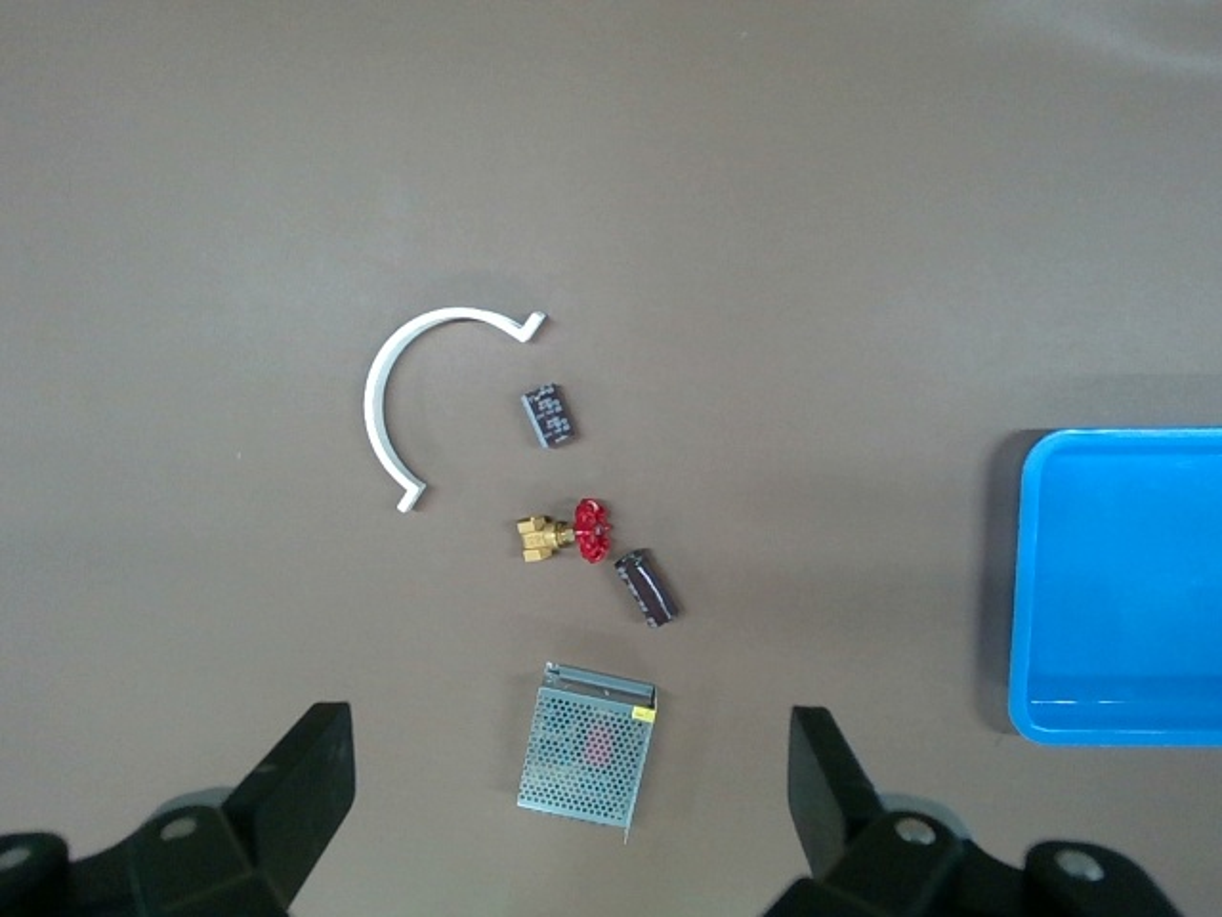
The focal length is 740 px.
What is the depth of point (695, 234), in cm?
60.2
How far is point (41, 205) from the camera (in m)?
0.613
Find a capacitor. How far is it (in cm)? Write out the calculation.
Pixel: (650, 585)
Edge pixels: (627, 552), (665, 623)
Size in pixels = sqrt((665 - 627)**2 + (623 - 552)**2) = 81 px
Physical size ~ 6.7 cm
Distance from the camera = focal length * physical size / size in pixels = 740 * 6.7 / 81 = 61.2 cm
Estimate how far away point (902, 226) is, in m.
0.597
